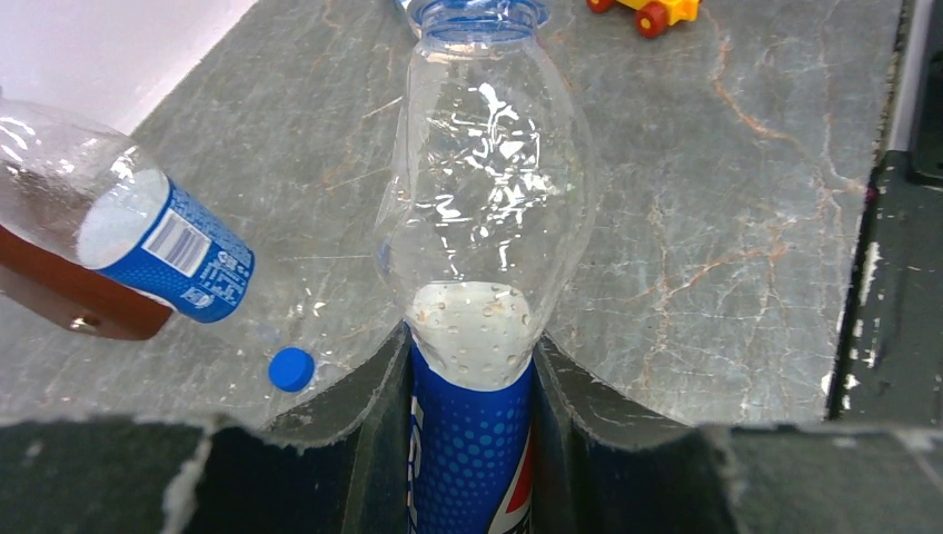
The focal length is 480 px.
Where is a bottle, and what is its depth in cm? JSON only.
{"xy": [92, 205], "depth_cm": 22.2}
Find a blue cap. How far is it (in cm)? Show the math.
Pixel: (293, 362)
Opposite edges: (281, 389), (301, 349)
Apparent size = sqrt((301 - 281)^2 + (389 - 349)^2) = 45 px
True size ≈ 3.0 cm
Distance from the camera = focal length * true size / apparent size = 480 * 3.0 / 45 = 32.0 cm
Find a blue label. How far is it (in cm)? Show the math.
Pixel: (188, 264)
Opposite edges: (160, 297), (220, 221)
Apparent size = sqrt((220 - 160)^2 + (297 - 221)^2) = 97 px
True size ≈ 5.4 cm
Distance from the camera = focal length * true size / apparent size = 480 * 5.4 / 97 = 26.7 cm
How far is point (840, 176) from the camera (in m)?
0.32
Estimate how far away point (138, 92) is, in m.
0.57
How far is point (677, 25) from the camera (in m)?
0.43
